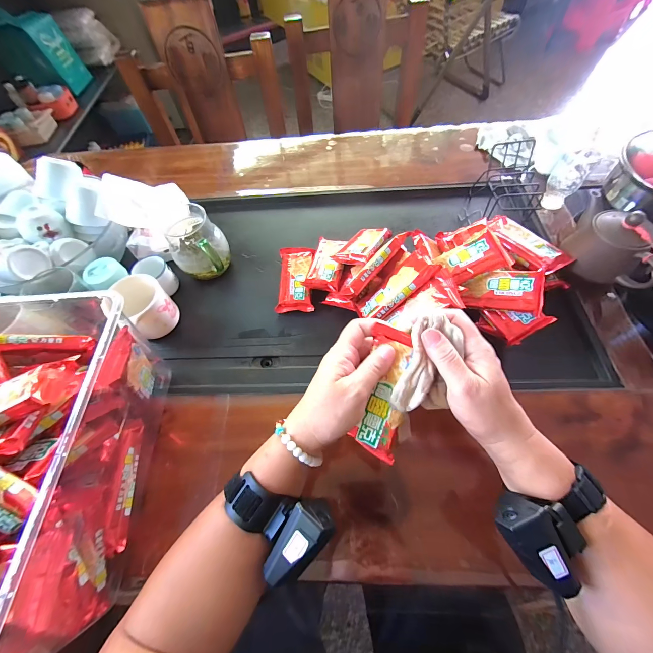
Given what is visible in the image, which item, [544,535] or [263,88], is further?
[263,88]

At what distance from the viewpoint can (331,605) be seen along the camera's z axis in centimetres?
79.6

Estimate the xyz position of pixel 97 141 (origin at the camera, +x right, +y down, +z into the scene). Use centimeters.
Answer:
(-123.7, -99.8, 156.4)

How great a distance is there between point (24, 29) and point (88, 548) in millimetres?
1837

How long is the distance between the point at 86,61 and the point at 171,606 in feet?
6.886

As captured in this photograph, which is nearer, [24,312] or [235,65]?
[24,312]

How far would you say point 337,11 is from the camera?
0.817 meters

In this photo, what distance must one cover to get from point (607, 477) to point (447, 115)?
2.528 m

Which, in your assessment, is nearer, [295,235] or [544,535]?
[544,535]

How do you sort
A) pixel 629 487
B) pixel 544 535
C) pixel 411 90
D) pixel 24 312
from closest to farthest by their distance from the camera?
pixel 544 535 → pixel 629 487 → pixel 24 312 → pixel 411 90

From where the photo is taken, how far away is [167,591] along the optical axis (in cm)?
22.6

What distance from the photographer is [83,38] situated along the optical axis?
1.305 metres

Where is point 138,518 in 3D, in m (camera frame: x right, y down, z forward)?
(-0.206, 0.211, 0.317)

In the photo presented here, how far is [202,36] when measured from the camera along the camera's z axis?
2.436 ft

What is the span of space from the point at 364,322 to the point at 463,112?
251.8 cm

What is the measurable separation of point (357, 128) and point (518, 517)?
3.968ft

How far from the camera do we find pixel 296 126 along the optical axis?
3.460 feet

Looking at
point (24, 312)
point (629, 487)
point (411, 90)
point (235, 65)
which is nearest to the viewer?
point (629, 487)

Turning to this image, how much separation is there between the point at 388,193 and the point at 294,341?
361mm

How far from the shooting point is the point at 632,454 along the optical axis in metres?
0.320

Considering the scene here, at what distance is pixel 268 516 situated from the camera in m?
0.245

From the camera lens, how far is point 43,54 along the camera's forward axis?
115.8 centimetres

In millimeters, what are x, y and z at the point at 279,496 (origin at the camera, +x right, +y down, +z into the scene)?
(-41, 147, 250)
